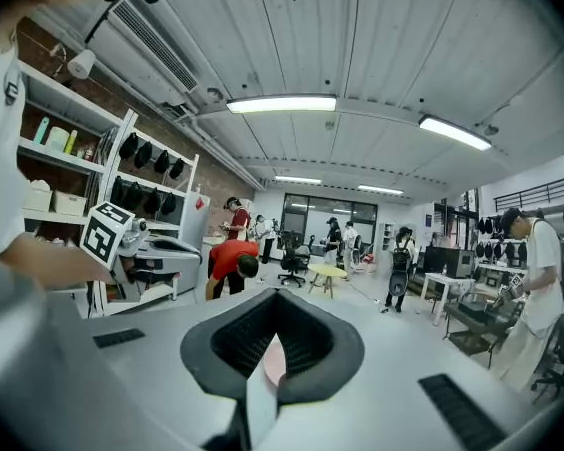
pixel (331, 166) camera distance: 3.37 meters
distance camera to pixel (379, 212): 4.68 meters
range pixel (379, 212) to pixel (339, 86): 4.46 meters
